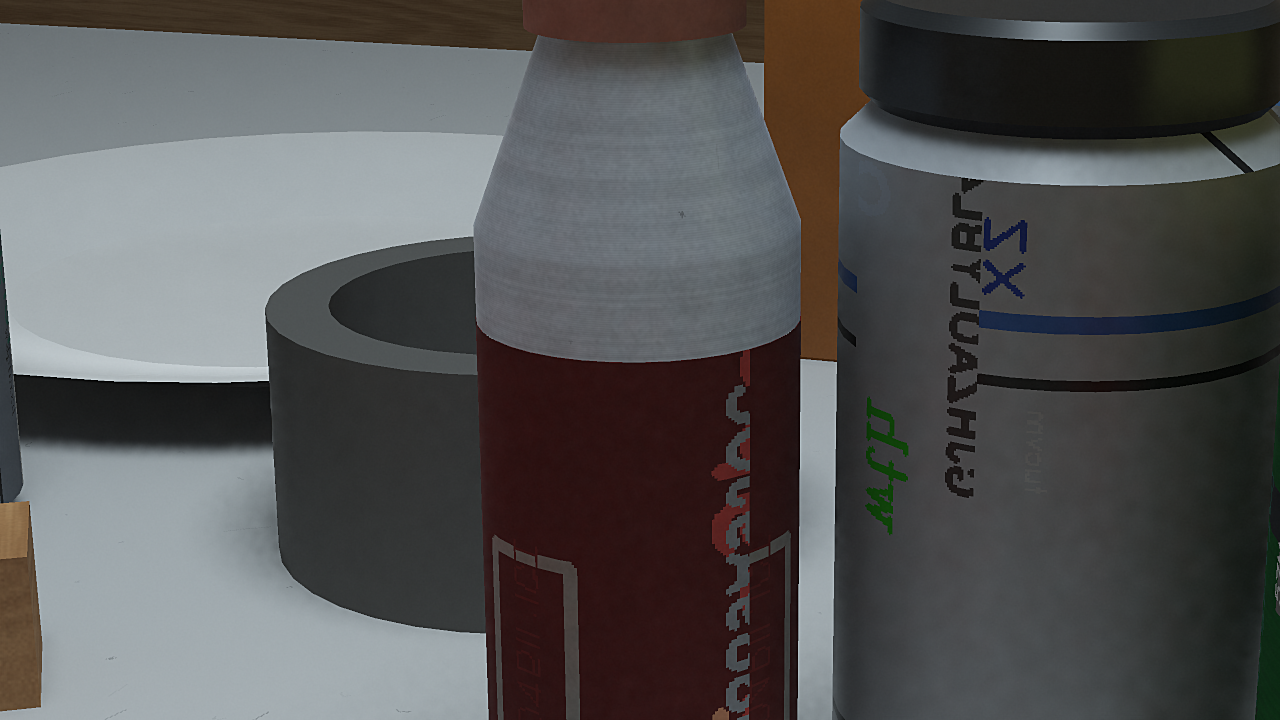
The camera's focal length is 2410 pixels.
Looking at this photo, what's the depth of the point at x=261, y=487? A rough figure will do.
By my estimate, the point at x=261, y=487 is 50 centimeters from the camera.
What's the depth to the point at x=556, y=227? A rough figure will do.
In camera coordinates, the point at x=556, y=227 has a depth of 31 centimeters.
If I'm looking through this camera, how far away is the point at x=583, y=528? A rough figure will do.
The point at x=583, y=528 lies at roughly 32 centimeters from the camera.
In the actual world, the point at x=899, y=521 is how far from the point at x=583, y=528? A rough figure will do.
The point at x=583, y=528 lies at a distance from the point at x=899, y=521 of about 4 centimeters.
